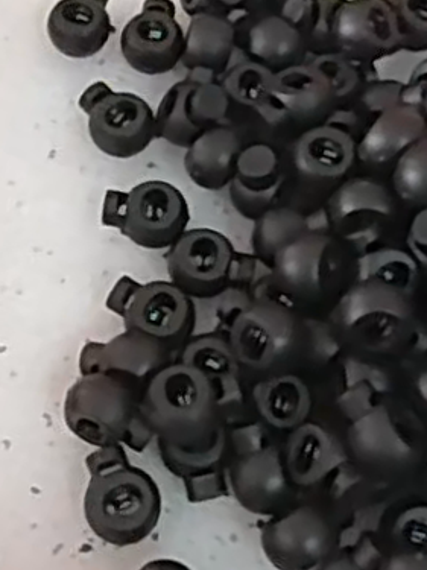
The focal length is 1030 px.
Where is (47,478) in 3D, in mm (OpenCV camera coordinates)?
(-41, 48, 257)

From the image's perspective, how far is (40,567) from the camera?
0.819 ft

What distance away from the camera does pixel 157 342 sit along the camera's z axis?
25.7 centimetres

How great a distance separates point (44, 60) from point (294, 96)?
0.077m

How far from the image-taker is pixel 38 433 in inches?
10.27

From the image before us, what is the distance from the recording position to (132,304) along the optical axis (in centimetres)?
26.4

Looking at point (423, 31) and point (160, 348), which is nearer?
point (160, 348)

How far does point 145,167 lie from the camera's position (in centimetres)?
28.9

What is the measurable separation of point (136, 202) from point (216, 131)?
0.096 feet

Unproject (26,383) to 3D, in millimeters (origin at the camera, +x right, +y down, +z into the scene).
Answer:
(-48, 25, 266)

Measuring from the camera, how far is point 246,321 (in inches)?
9.87

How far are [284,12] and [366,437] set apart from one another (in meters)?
0.126

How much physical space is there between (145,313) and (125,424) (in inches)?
1.14

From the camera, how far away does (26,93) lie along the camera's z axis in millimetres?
295

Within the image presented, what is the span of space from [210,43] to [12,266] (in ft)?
0.276

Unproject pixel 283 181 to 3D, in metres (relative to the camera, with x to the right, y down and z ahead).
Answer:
(0.018, -0.027, 0.273)

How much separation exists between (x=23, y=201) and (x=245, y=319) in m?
0.075

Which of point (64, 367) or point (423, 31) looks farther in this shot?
point (423, 31)

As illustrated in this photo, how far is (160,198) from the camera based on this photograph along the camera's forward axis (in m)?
0.273

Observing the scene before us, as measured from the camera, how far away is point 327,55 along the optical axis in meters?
0.291
